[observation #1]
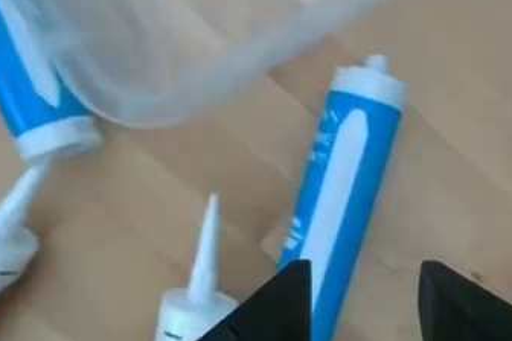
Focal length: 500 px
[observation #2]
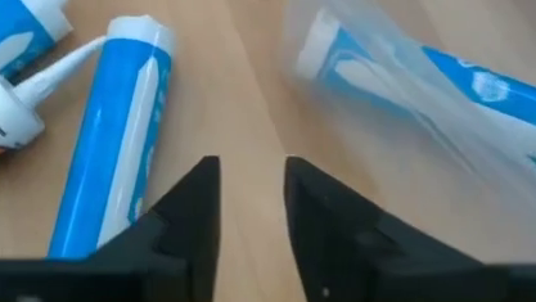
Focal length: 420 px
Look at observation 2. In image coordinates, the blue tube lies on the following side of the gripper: left.
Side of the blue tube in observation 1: right.
